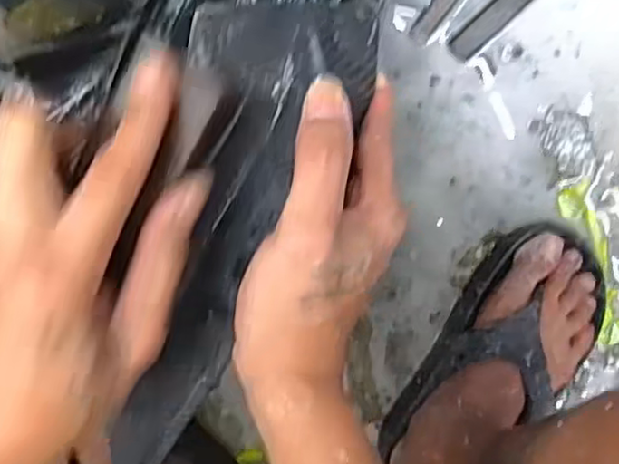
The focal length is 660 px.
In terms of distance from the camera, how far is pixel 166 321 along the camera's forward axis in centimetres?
28.2

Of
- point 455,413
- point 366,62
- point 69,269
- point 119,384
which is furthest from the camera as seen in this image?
point 455,413

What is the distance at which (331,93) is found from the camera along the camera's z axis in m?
0.269

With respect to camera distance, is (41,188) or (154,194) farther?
(154,194)

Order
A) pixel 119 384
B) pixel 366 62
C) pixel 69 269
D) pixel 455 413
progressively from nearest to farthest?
pixel 69 269
pixel 119 384
pixel 366 62
pixel 455 413

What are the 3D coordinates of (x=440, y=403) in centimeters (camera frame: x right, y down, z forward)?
(10.0, 13.0, 50.6)

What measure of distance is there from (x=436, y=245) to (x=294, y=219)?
1.067ft

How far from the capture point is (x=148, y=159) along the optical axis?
0.854 feet

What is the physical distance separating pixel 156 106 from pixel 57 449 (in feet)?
0.444

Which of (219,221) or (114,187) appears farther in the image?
(219,221)

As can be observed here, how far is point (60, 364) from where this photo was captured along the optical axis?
0.821 feet

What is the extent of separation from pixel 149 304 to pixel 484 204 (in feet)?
1.161

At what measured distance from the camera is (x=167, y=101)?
0.263 meters

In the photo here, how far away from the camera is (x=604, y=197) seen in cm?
53.7

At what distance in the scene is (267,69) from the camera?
11.63 inches

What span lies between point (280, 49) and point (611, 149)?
0.355 m

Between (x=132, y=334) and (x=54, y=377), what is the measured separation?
32mm

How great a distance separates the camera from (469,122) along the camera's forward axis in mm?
544

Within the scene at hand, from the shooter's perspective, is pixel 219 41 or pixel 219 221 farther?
pixel 219 221

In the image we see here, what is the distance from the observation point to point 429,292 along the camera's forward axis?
1.885ft

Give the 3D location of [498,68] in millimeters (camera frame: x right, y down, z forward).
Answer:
(156, -135, 529)

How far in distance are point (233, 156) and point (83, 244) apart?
0.304 feet

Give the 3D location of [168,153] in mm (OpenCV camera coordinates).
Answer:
(-58, -33, 279)
